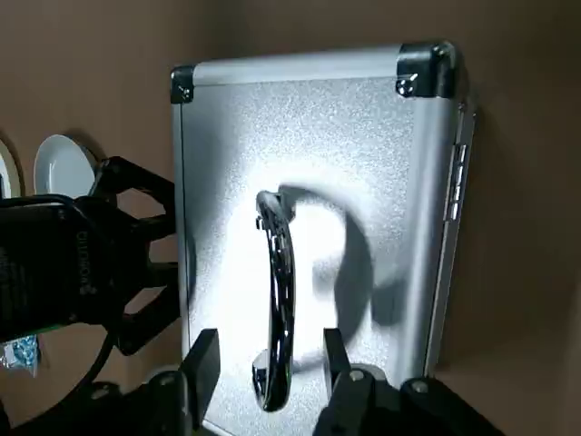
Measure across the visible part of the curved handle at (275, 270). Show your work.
Actual size ≈ 10.6 cm
Endpoints: (272, 412), (277, 193)
Apparent size = sqrt((277 - 272)^2 + (412 - 193)^2) = 219 px
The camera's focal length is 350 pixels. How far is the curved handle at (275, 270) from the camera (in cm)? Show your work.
Depth = focal length * actual size / apparent size = 350 * 10.6 / 219 = 16.9 cm
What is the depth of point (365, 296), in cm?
16.9
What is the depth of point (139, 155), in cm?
46.3
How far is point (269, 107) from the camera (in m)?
0.173
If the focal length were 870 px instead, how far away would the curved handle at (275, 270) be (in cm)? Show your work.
Depth = focal length * actual size / apparent size = 870 * 10.6 / 219 = 42.1 cm
